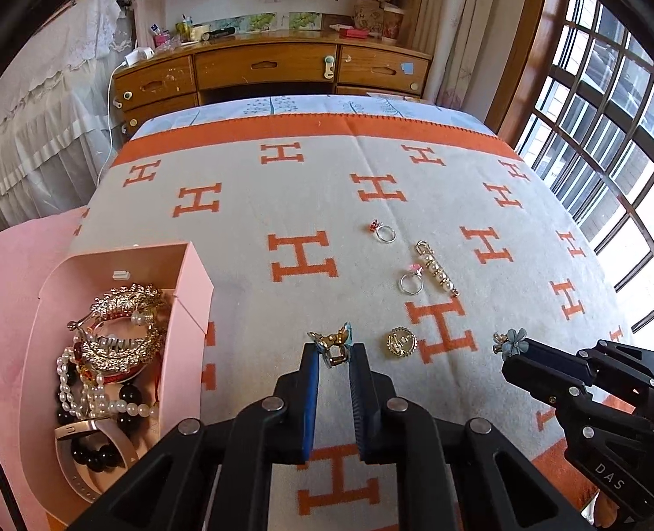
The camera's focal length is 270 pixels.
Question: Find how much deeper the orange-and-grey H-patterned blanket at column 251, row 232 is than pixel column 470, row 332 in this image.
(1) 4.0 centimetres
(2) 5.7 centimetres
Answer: 1

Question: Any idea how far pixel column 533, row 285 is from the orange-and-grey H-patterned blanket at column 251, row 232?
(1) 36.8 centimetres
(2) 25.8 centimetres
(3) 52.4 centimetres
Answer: 2

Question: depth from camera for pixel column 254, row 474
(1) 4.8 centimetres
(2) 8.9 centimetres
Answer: 1

